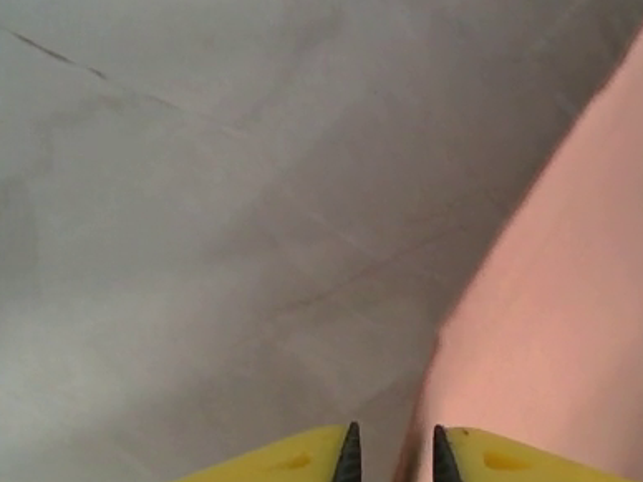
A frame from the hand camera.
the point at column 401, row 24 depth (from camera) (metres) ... 0.173
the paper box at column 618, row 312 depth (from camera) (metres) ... 0.211
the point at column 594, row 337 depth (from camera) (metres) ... 0.205
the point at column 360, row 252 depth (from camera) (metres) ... 0.167
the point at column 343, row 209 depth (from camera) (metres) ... 0.164
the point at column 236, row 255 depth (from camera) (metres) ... 0.152
